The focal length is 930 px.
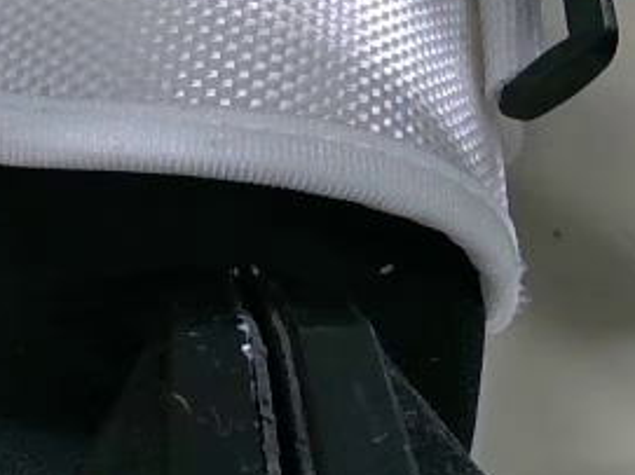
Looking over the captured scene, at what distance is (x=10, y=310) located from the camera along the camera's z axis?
0.098 m

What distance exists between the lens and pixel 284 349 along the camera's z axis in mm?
75

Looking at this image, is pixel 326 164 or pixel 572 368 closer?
pixel 326 164

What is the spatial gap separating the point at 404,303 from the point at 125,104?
38 mm

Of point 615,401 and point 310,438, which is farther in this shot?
point 615,401

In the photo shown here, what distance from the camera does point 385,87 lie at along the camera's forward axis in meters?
0.089

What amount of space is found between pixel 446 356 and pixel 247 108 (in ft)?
0.119

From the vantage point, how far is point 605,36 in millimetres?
98

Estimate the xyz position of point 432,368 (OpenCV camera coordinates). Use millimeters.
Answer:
(12, 14, 99)

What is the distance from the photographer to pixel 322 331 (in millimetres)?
76

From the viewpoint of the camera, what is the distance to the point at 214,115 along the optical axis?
80 millimetres

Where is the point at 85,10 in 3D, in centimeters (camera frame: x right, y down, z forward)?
(-2.1, -2.1, 8.3)

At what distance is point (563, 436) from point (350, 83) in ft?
0.211

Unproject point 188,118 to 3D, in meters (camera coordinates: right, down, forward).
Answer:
(-0.011, -0.010, 0.080)

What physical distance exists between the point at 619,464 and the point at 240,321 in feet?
0.230

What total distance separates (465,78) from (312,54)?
20mm

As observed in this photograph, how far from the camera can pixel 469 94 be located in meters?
0.099

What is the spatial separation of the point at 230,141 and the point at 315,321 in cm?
1.7

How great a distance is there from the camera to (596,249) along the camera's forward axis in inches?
5.94

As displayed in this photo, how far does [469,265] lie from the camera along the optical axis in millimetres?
104
